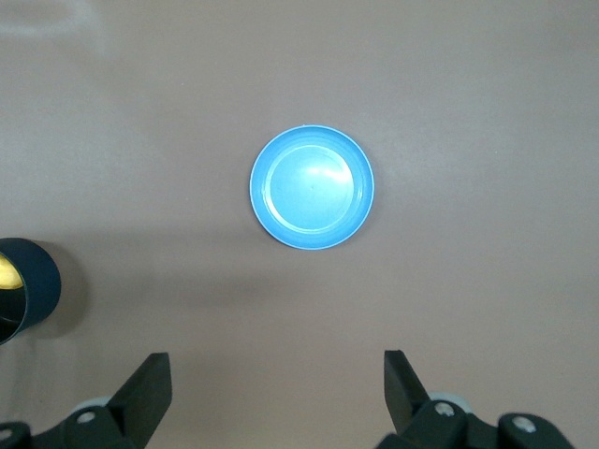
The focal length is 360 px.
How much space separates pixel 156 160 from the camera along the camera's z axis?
60.3cm

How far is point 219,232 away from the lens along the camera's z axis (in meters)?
0.611

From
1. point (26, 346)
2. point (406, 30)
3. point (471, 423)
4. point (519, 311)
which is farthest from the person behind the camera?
point (26, 346)

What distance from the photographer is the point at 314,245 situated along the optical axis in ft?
1.929

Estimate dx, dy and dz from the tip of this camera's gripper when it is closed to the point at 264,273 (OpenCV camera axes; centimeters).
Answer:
(-5.2, 2.1, 45.1)

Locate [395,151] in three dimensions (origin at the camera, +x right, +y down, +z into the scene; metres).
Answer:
(0.152, -0.122, 0.587)

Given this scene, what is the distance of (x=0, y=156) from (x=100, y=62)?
0.238 m

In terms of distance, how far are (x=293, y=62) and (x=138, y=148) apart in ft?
0.957

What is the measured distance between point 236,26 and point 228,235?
1.108 ft

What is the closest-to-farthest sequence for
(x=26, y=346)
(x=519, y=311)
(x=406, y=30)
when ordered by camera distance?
(x=406, y=30) < (x=519, y=311) < (x=26, y=346)

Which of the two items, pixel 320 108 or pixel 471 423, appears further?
pixel 320 108

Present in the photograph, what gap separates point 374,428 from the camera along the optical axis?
63.7 cm

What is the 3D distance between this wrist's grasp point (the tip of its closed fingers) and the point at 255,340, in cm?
49.0

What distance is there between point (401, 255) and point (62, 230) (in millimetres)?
581

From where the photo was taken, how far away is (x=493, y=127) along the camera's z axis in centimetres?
57.8

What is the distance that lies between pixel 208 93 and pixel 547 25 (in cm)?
54.3

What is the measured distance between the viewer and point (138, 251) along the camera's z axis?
24.41 inches

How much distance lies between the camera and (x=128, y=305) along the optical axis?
0.631 metres

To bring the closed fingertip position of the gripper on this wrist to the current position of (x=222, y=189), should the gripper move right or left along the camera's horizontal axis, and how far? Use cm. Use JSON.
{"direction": "left", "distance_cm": 12.1}

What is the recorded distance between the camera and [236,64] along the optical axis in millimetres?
583

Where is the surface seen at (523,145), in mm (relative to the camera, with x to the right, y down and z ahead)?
(358, -130, 579)

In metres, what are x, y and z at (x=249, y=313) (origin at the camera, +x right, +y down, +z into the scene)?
(-0.090, 0.151, 0.623)

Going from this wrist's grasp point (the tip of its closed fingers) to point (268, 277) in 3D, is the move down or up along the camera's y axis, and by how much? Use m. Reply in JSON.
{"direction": "down", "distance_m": 0.027}

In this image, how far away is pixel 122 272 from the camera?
2.051 ft

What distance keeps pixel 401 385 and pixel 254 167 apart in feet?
1.603

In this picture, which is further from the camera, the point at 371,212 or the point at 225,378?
the point at 225,378
